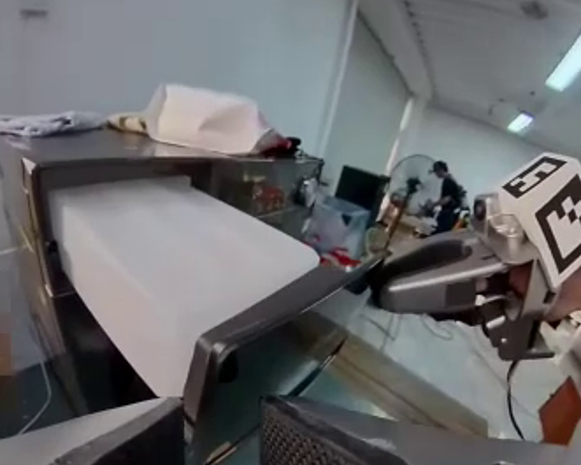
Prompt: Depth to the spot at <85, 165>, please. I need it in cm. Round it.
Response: Roughly 20 cm

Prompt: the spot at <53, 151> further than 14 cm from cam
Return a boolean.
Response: True

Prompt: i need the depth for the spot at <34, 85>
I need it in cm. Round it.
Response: Roughly 53 cm

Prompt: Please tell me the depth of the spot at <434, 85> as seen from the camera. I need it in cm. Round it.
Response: Roughly 431 cm

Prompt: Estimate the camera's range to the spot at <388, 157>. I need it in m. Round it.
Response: Roughly 4.81 m

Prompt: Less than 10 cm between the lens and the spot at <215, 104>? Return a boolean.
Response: False

